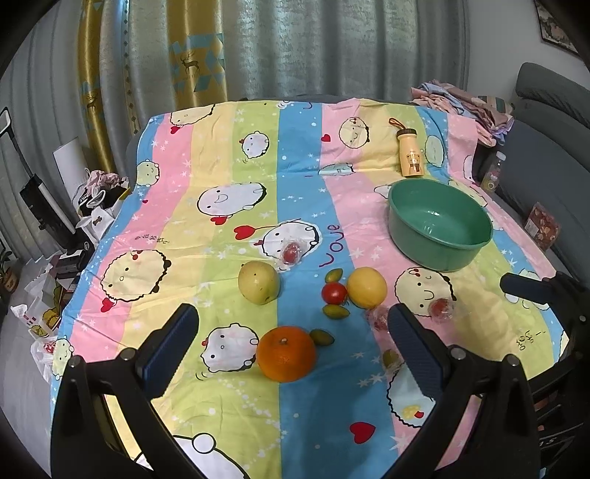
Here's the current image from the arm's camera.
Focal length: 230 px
[request] Which side of the image would the pale green-yellow fruit at 258,283 move toward on its way to the yellow citrus fruit at 366,286, the left or the right?
Options: right | left
[reply] right
[request] Is the striped cartoon cloth at 236,154 a place that the yellow citrus fruit at 366,286 reaches by moving closer to the camera or farther from the camera?
Options: farther | closer
[reply] farther
[request] Camera-relative depth: does the orange at 287,353 move closer or farther to get to the striped cartoon cloth at 236,154?
Options: closer | farther
[reply] farther
[request] Is the 4.1 cm opening of the gripper too small for the pale green-yellow fruit at 258,283?
Options: No | Yes
[reply] Yes
[request] If the orange at 287,353 were slid to the striped cartoon cloth at 236,154, which way would it move in the image, down or up?
Options: up | down
[reply] up
[request] Against the striped cartoon cloth at 236,154, is the pale green-yellow fruit at 258,283 down or up in the picture?
Options: up | down
[reply] down
[request] Which horizontal direction in the frame leads the striped cartoon cloth at 236,154 to the yellow citrus fruit at 366,286?
Options: left | right
[reply] right
[request] Relative to the pale green-yellow fruit at 258,283, where is the red tomato at 333,292 along the camera's left/right, up/down and forward/back axes?
Options: 9.6 cm right; 1.4 cm down; 0.9 cm forward | 9.6 cm left; 1.4 cm down; 0.9 cm forward
[reply] 9.6 cm right; 1.4 cm down; 0.9 cm forward
